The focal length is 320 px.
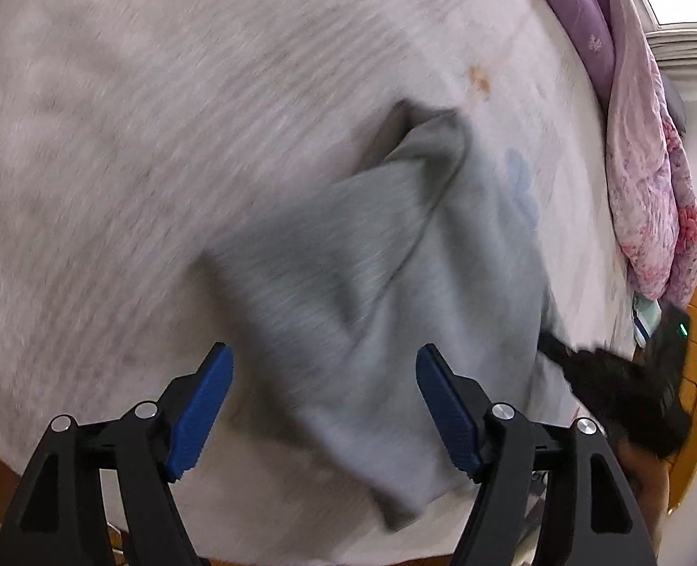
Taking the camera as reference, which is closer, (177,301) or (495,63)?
(177,301)

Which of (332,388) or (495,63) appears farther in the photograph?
(495,63)

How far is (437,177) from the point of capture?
16.3 cm

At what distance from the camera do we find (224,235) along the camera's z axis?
14.3 centimetres

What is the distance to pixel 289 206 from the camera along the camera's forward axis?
0.157 meters

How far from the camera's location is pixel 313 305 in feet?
0.469

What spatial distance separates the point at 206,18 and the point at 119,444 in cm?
19.6

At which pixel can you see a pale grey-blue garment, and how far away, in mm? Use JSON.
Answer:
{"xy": [375, 295], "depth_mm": 153}

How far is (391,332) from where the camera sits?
0.159 meters

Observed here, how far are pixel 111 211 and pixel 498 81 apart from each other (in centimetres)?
32.4

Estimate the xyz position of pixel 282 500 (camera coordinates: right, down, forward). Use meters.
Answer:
(-0.044, 0.158, 0.185)

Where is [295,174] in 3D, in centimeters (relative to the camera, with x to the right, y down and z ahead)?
(-2.7, -5.6, 15.5)

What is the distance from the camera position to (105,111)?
10.2 cm

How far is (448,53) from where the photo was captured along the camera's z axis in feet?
0.643

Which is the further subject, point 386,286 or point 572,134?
point 572,134

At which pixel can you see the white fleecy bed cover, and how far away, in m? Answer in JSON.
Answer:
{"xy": [118, 140], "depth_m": 0.109}

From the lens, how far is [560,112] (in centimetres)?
31.2

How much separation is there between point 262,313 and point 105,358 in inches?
3.44
